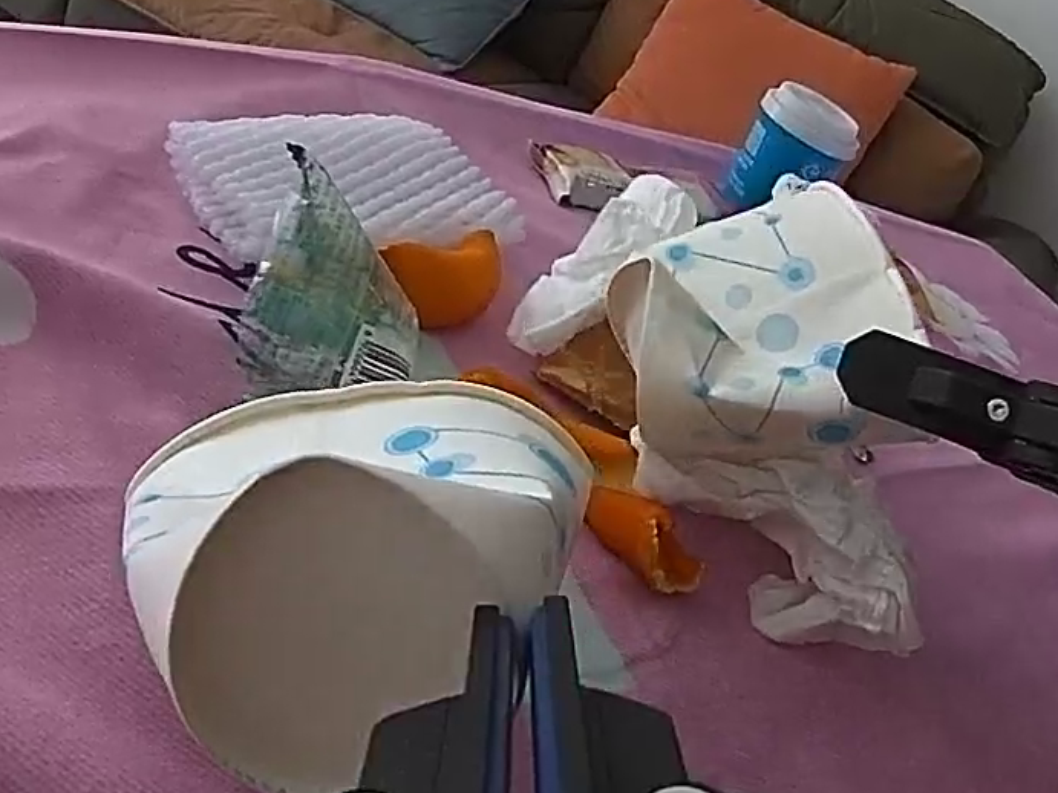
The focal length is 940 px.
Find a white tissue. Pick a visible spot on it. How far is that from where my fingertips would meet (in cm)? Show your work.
Where the fingertips would meet: at (515, 630), depth ≈ 13.1 cm
White tissue: at (564, 303), depth ≈ 27.2 cm
Forward = object depth − fingertip depth = 27.2 − 13.1 = 14.1 cm
Right of the fingertips ≈ 1.4 cm
Down from the fingertips ≈ -5.8 cm
Straight-line distance = √(forward² + right² + down²) = √(14.1² + 1.4² + (-5.8)²) = 15.3 cm
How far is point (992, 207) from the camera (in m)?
1.606
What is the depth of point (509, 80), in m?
1.560
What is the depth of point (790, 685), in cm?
23.7
